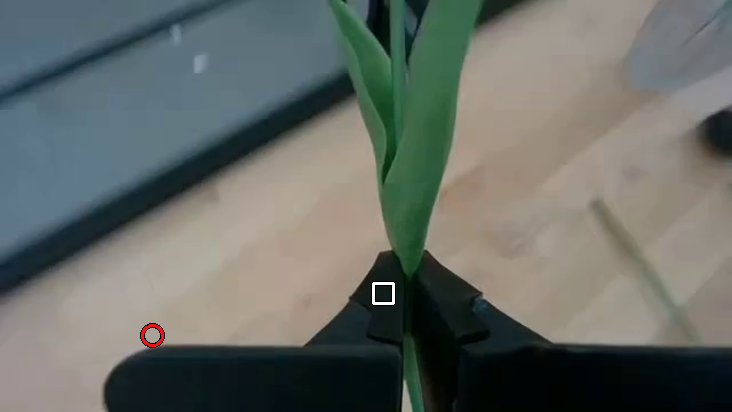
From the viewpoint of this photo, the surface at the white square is 7.7 cm away.
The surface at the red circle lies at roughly 25.6 cm from the camera.
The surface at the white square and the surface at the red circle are 24.6 cm apart.
